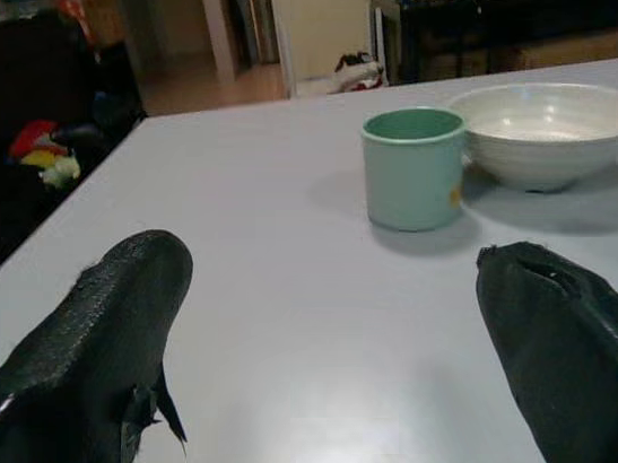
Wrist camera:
**Question:** Point to the cup.
**Answer:** (415, 168)

**Question:** Please report the distance between the lens and the spot at (273, 382). (Unit: centimetres) Roughly is fine.
**Answer:** It's 26 centimetres away.

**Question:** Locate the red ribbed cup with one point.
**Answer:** I don't see a red ribbed cup.

**Question:** between the spot at (69, 324) and the spot at (355, 204) which is further from camera
**Answer:** The more distant is the spot at (355, 204).

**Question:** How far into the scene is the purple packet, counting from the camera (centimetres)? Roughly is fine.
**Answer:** I can't tell, because I don't see any purple packet.

